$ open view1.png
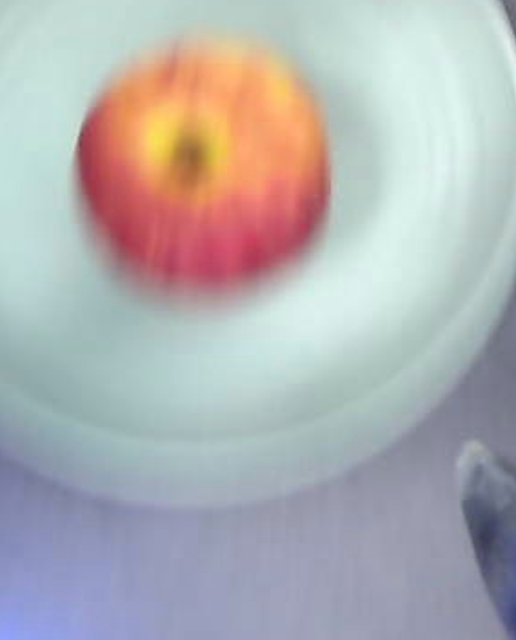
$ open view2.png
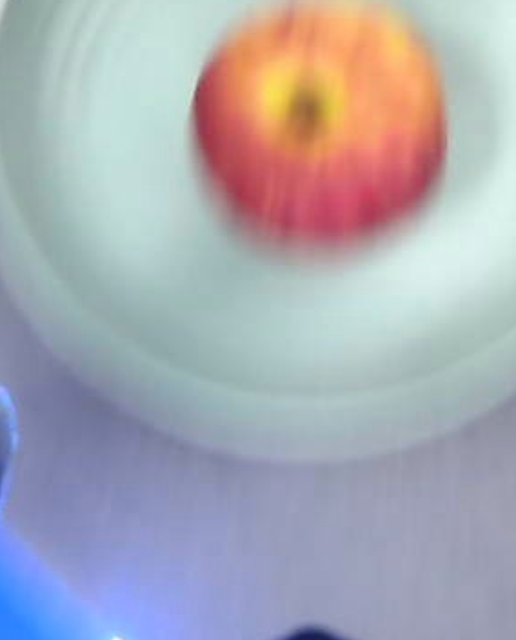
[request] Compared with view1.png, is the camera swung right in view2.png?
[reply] no
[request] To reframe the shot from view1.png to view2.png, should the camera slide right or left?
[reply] left
